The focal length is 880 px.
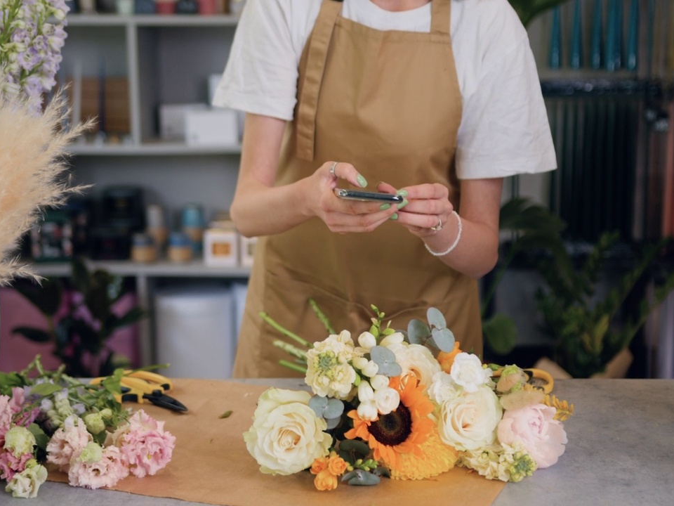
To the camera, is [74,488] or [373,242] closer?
[74,488]

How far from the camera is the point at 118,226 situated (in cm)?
328

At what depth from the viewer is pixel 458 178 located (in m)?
1.60

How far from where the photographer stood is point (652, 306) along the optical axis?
9.51 ft

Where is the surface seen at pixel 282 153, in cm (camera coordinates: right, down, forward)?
(-10, -19, 168)

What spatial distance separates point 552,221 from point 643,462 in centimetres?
183

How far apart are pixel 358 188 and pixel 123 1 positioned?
75.9 inches

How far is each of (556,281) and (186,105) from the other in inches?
59.3

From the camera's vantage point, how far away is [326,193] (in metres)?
1.28

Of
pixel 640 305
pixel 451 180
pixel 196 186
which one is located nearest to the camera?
pixel 451 180

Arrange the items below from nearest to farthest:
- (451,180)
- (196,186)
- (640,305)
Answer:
(451,180) < (640,305) < (196,186)

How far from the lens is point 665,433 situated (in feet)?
3.62

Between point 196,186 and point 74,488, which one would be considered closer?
point 74,488

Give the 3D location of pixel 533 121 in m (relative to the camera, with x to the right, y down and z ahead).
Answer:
(0.35, -0.23, 1.55)

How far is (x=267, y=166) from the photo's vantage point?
158cm

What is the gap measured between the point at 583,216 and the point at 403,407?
232 cm

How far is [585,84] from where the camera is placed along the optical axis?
9.66 ft

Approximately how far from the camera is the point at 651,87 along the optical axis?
2.91m

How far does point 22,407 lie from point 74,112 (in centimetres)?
238

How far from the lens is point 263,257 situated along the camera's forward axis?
175cm

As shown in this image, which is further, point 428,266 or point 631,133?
point 631,133

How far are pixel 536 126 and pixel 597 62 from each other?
1653 millimetres

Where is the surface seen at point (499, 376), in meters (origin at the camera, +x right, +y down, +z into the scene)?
(0.19, 0.14, 1.01)
